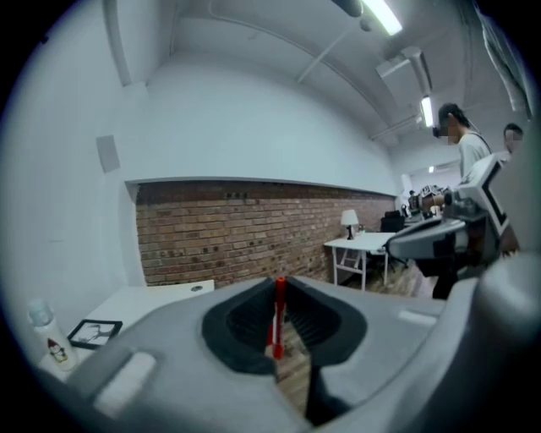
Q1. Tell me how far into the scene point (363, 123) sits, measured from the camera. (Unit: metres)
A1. approximately 2.086 metres

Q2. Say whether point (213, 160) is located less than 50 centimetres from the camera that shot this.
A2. no

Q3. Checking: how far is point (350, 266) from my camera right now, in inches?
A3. approximately 45.6 inches

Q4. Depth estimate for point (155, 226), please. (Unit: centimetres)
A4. approximately 67.9 centimetres

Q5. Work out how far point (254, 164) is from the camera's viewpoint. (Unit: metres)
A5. approximately 0.904 metres

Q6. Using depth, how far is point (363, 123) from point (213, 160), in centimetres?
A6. approximately 313.7 centimetres

